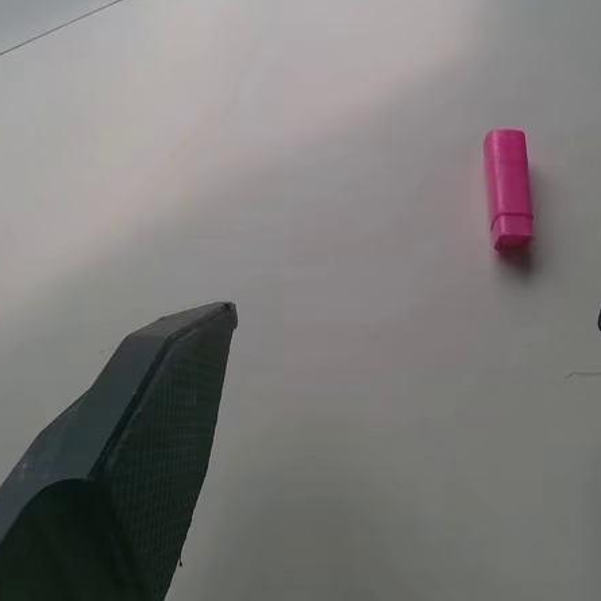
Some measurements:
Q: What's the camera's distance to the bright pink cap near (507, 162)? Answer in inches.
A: 5.5 inches
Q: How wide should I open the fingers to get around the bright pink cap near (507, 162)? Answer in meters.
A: 0.010 meters
